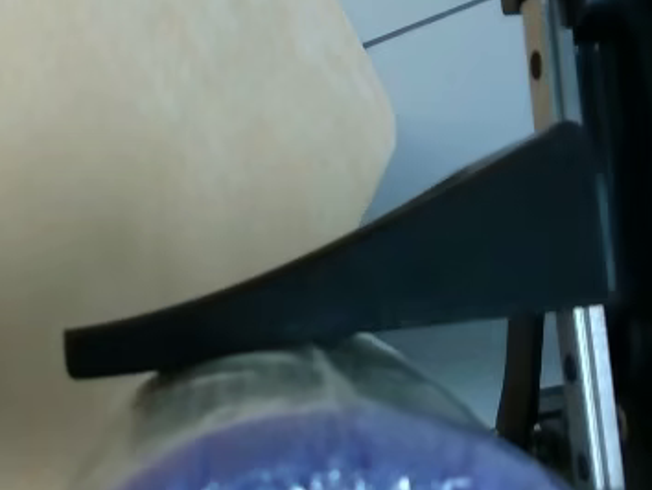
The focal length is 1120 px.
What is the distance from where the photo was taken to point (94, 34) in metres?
0.370

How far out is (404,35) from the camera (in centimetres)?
57.4

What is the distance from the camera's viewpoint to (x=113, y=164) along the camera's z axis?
0.363 m

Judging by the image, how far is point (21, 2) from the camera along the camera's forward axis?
0.346 meters

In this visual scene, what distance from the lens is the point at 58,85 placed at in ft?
1.150

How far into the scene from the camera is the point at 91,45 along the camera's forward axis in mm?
368

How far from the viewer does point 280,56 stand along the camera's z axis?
1.518 ft

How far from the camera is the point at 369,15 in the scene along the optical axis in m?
0.573
